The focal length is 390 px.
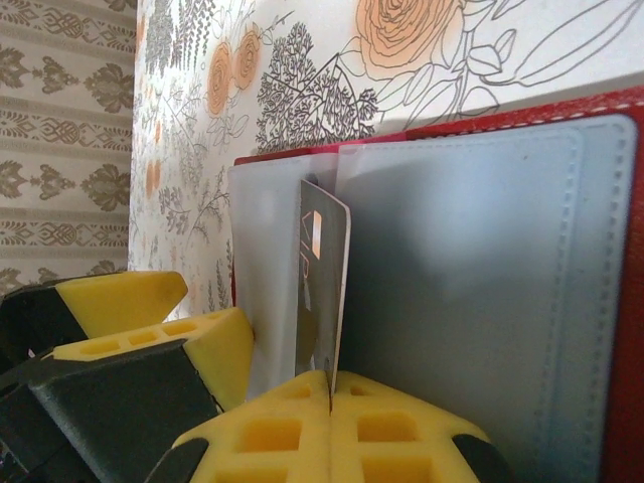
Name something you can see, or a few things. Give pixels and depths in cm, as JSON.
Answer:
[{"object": "card holder", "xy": [483, 303], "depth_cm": 7.4}, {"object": "credit card", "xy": [320, 292], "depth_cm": 9.7}]

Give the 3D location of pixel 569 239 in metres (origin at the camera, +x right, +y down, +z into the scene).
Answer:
(0.039, 0.000, 0.062)

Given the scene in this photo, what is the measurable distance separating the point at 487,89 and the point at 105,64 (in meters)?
0.624

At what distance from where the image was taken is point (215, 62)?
0.732ft

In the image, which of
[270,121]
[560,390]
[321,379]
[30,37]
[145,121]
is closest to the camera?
[560,390]

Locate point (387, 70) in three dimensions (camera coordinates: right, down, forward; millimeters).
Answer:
(16, -45, 102)

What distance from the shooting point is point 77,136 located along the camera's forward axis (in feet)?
1.780

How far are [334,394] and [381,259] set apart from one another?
1.33 inches

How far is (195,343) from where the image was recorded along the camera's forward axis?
0.117 metres

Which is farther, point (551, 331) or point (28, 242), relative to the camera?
point (28, 242)

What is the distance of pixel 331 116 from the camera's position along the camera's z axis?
124 mm

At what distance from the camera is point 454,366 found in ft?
0.261

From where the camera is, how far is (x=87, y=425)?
99mm

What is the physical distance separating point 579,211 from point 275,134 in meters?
0.120

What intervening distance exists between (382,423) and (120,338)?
89 millimetres

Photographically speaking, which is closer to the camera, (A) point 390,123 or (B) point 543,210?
(B) point 543,210

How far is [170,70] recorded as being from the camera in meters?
0.324

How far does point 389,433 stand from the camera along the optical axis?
0.072 metres
